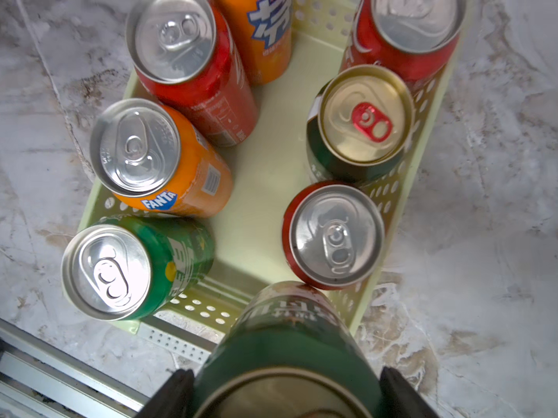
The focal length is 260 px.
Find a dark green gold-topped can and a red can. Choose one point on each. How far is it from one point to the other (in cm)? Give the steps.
Dark green gold-topped can: at (364, 121), depth ≈ 15.0 cm
Red can: at (335, 235), depth ≈ 15.2 cm
Difference in the image plane ≈ 6.3 cm
Depth difference = 15.2 - 15.0 = 0.2 cm
Straight-line distance = √(difference in the image plane² + depth difference²) = √(6.3² + 0.2²) = 6.3 cm
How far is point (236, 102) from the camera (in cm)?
19.7
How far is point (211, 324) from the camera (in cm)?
22.6
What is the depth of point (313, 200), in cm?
15.3
